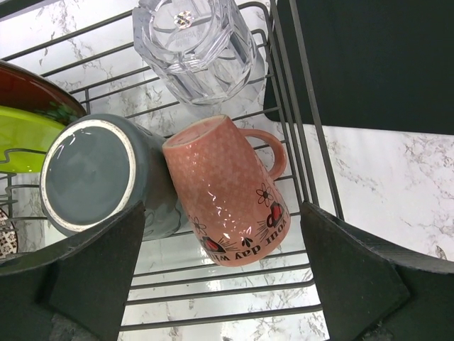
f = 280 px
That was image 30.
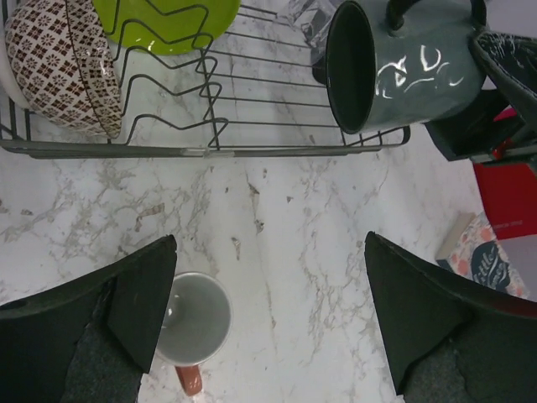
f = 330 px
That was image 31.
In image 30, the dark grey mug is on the left.
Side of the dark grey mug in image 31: right.
